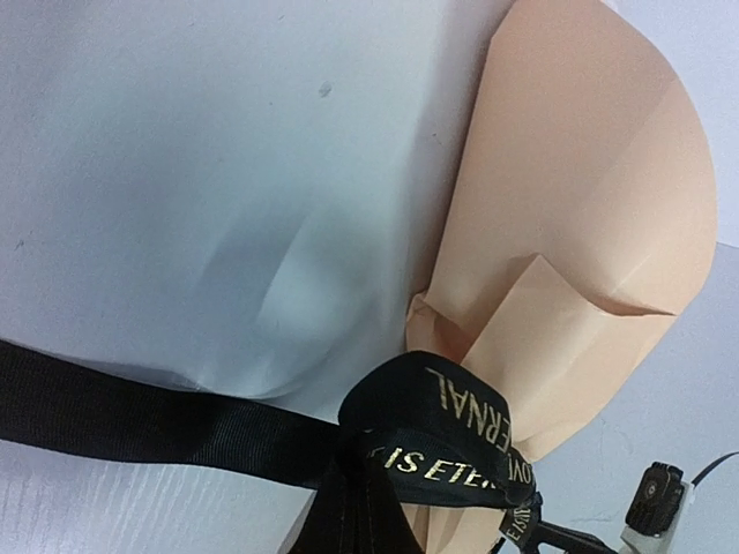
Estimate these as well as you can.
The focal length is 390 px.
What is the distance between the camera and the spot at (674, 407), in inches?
Somewhere near 22.2 inches.
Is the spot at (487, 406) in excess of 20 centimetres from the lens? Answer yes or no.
no
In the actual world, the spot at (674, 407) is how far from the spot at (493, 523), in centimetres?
Straight line: 68.8 centimetres.
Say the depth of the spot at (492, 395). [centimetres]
That's 11.0 centimetres.
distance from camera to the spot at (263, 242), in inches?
That's 4.2 inches.
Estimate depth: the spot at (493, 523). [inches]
Maybe 6.6 inches.
